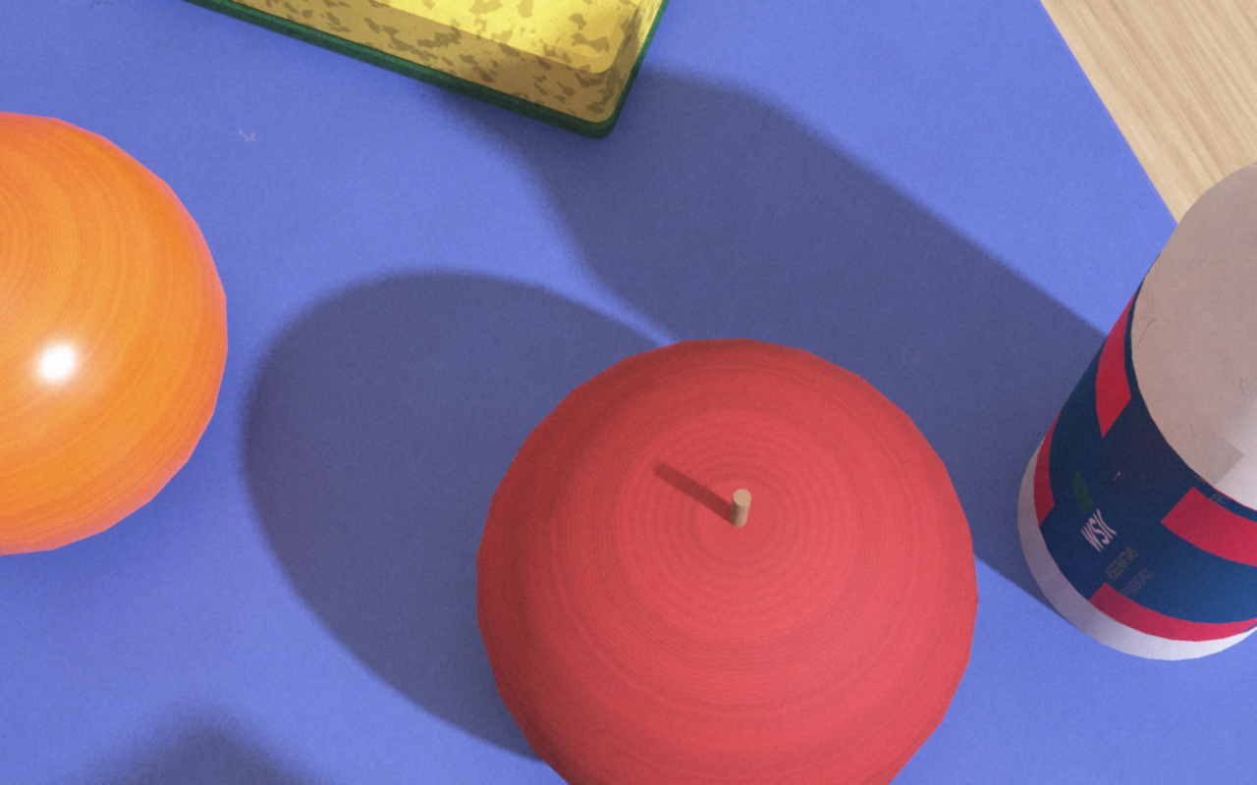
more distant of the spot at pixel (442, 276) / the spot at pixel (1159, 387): The spot at pixel (442, 276)
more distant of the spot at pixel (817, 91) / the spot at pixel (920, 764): The spot at pixel (817, 91)
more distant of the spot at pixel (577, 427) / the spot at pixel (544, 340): The spot at pixel (544, 340)
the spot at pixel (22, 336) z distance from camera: 287mm
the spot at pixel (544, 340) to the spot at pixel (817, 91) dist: 79mm
